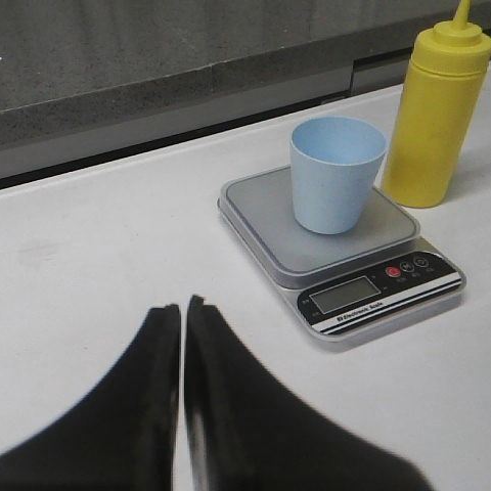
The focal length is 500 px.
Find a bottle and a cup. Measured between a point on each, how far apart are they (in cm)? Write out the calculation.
Bottle: at (448, 65), depth ≈ 41.6 cm
Cup: at (337, 150), depth ≈ 44.7 cm
Difference in the image plane ≈ 10.4 cm
Depth difference = 44.7 - 41.6 = 3.1 cm
Straight-line distance = sqrt(difference in the image plane^2 + depth difference^2) = sqrt(10.4^2 + 3.1^2) = 10.9 cm
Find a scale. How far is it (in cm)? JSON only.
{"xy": [361, 283], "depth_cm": 42.2}
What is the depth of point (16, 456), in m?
0.061
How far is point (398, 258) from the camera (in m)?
0.441
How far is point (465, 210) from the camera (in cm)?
51.1
